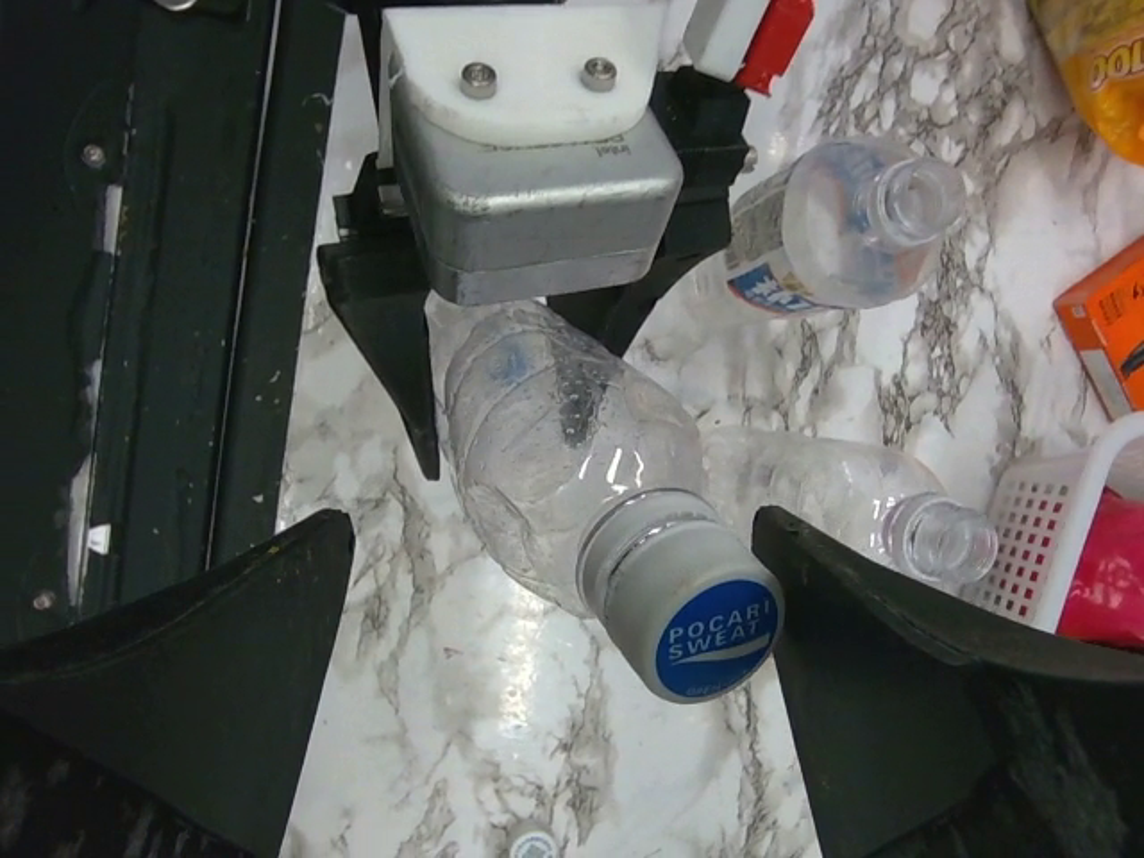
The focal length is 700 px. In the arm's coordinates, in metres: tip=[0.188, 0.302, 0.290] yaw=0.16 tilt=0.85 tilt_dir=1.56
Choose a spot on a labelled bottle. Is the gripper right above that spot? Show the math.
Labelled bottle: pixel (844, 231)
Where the gripper would land: (547, 525)
Gap right in the image ≈ 0.133 m
Gap up in the image ≈ 0.091 m
Image right, in the arm's axes = (cos(yaw), sin(yaw)) = (cos(0.16), sin(0.16)) = (0.987, 0.159)
Image up, in the arm's axes = (-sin(yaw), cos(yaw)) = (-0.159, 0.987)
Move = gap right × image right + gap up × image up = 0.133 × (0.987, 0.159) + 0.091 × (-0.159, 0.987) = (0.117, 0.111) m
New position = tip + move = (0.188, 0.302) + (0.117, 0.111) = (0.305, 0.413) m
Length of the move = √(0.117² + 0.111²) = 0.161 m
Lined up (within 0.02 m)? 0.161 ≥ 0.02, so no
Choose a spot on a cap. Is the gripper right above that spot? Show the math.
Cap: pixel (685, 599)
Where the gripper would land: (547, 525)
Gap right in the image ≈ 0.017 m
Gap up in the image ≈ -0.007 m
Image right, in the arm's axes = (cos(yaw), sin(yaw)) = (cos(0.16), sin(0.16)) = (0.987, 0.159)
Image up, in the arm's axes = (-sin(yaw), cos(yaw)) = (-0.159, 0.987)
Move = gap right × image right + gap up × image up = 0.017 × (0.987, 0.159) + (-0.007) × (-0.159, 0.987) = (0.018, -0.004) m
New position = tip + move = (0.188, 0.302) + (0.018, -0.004) = (0.206, 0.298) m
Length of the move = √(0.018² + (-0.004)²) = 0.018 m
Lined up (within 0.02 m)? 0.018 < 0.02, so yes
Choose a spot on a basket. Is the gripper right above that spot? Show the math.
Basket: pixel (1046, 499)
Where the gripper would land: (547, 525)
Gap right in the image ≈ 0.332 m
Gap up in the image ≈ -0.034 m (measured parallel to the ground, though from here the point appears above the landing spot)
Image right, in the arm's axes = (cos(yaw), sin(yaw)) = (cos(0.16), sin(0.16)) = (0.987, 0.159)
Image up, in the arm's axes = (-sin(yaw), cos(yaw)) = (-0.159, 0.987)
Move = gap right × image right + gap up × image up = 0.332 × (0.987, 0.159) + (-0.034) × (-0.159, 0.987) = (0.333, 0.019) m
New position = tip + move = (0.188, 0.302) + (0.333, 0.019) = (0.521, 0.321) m
Length of the move = √(0.333² + 0.019²) = 0.334 m
Lined up (within 0.02 m)? 0.334 ≥ 0.02, so no
